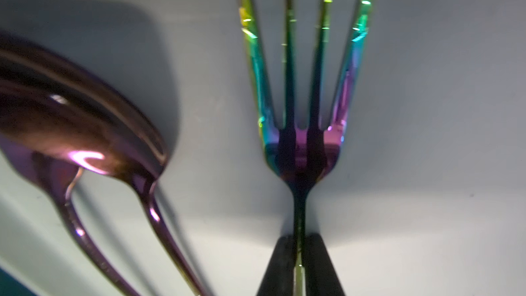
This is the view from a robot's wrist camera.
Please give the three-axis offset from the jaws to the fork.
Left 0.2 centimetres; up 5.2 centimetres; back 0.4 centimetres.
